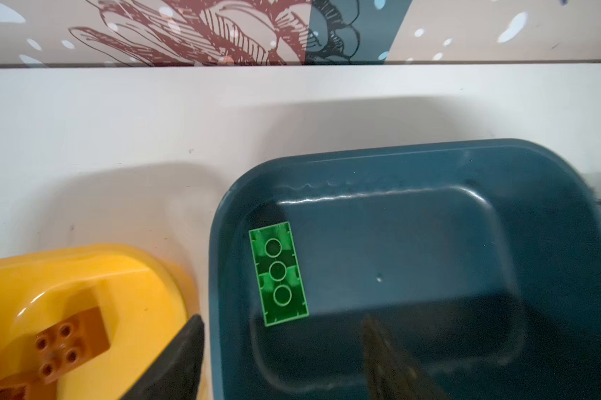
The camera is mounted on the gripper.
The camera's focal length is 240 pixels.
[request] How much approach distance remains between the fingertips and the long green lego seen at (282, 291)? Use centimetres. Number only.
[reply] 6.4
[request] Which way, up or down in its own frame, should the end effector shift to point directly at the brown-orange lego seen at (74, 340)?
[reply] down
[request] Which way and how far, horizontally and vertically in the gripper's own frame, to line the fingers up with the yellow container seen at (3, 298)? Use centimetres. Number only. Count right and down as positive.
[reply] -18.9, 4.9
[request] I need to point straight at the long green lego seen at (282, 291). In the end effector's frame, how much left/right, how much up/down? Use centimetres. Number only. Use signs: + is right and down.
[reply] 0.2, 5.2
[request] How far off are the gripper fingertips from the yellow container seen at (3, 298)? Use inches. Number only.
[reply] 8.0
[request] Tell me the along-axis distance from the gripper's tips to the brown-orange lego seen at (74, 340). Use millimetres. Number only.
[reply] 44
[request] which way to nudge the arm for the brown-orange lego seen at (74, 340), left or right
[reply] left
